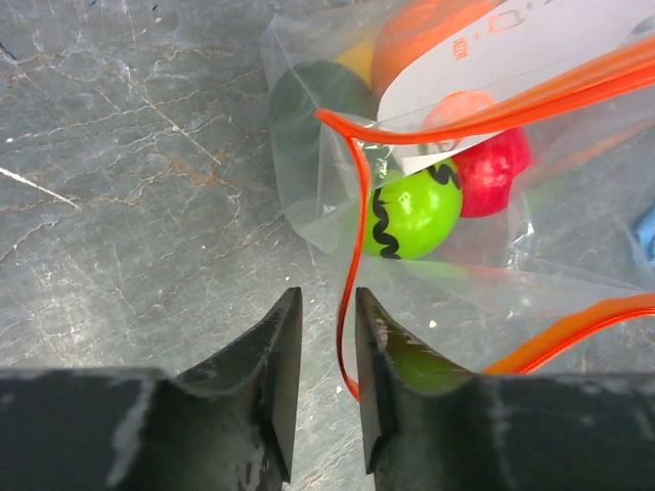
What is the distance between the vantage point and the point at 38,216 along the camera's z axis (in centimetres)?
22.9

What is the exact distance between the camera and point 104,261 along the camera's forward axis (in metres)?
0.243

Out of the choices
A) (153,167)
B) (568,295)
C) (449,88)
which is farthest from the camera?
(568,295)

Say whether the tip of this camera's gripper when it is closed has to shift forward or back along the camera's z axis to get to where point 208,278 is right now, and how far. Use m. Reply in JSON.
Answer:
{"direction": "forward", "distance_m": 0.118}

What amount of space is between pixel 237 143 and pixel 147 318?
0.129 meters

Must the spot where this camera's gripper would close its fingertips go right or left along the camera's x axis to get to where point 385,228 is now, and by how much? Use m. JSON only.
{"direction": "right", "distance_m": 0.032}

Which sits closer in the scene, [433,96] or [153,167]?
[433,96]

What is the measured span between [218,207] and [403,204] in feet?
0.411

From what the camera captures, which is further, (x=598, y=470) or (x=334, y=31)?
(x=334, y=31)

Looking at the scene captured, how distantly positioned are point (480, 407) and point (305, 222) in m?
0.259

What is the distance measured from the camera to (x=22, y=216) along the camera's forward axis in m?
0.226

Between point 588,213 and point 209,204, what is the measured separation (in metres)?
0.385

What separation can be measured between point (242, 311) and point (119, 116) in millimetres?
147

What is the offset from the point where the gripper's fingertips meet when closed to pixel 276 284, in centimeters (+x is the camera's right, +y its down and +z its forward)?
(-3.8, 0.9, 13.7)

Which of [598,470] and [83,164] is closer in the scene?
[598,470]

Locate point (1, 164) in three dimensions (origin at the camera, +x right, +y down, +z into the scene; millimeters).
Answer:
(-187, -45, 222)

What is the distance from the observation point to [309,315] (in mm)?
296

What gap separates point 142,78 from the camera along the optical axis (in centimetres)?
24.9

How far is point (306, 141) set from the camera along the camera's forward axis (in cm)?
27.8

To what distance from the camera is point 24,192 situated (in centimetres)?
22.6

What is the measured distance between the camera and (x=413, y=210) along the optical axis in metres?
0.225

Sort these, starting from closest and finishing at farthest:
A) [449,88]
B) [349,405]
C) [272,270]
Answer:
[449,88] → [272,270] → [349,405]

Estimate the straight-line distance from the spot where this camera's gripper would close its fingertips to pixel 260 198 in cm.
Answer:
14.9

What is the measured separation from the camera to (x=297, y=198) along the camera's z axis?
28.8 centimetres

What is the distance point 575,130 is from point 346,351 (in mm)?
329

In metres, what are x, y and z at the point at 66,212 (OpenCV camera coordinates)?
(-0.159, -0.019, 0.234)

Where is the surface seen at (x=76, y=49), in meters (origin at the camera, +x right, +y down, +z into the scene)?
(-0.153, -0.116, 0.235)
